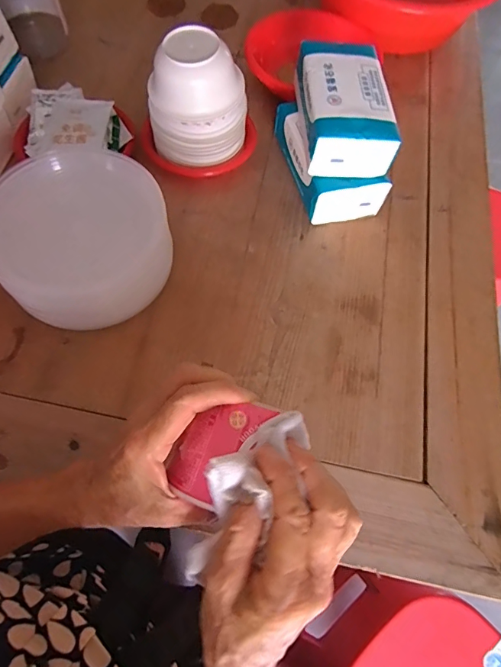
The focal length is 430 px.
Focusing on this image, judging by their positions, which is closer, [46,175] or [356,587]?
[46,175]

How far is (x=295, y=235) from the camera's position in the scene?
0.523m

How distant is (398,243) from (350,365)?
17.8 centimetres

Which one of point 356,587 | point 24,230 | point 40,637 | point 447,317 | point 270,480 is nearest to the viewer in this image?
point 270,480

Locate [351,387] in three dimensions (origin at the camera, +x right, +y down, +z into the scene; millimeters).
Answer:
(103, 55, 441)

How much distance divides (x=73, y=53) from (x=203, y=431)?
65.9 centimetres

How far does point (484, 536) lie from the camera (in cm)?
38.4

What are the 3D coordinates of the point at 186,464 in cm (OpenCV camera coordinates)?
(-4.1, 8.5, 28.0)

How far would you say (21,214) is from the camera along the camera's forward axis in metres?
0.421

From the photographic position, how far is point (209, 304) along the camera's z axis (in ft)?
1.544

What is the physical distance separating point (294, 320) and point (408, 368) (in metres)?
0.130

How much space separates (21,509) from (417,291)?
0.433 meters

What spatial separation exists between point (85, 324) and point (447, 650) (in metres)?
0.655

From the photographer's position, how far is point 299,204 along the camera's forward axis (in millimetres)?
544

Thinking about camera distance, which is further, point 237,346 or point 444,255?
point 444,255

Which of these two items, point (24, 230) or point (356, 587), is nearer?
point (24, 230)

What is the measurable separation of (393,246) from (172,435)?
1.240 ft

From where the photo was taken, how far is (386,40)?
668 mm

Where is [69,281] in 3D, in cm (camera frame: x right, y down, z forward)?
(-16.6, -4.8, 39.6)

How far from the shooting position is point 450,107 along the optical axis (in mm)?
643

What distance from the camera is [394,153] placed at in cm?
46.1

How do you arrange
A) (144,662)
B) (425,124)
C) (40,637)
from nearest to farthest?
(40,637) < (144,662) < (425,124)

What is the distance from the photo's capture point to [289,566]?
22.0 cm
